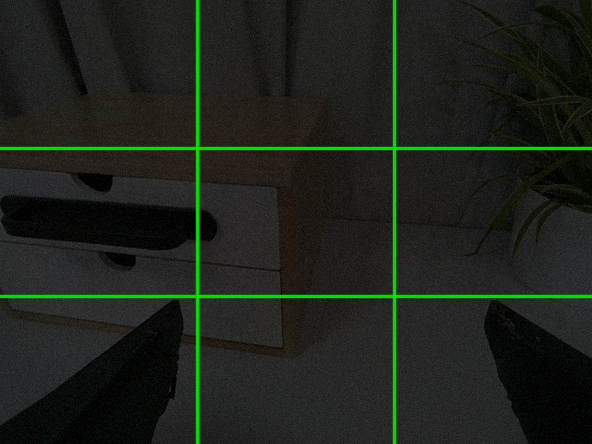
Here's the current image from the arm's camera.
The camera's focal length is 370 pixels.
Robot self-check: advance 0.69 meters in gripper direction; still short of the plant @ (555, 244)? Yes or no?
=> No.
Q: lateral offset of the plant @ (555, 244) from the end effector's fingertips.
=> Taken left-right from the claw, the plant @ (555, 244) is located 0.291 meters right.
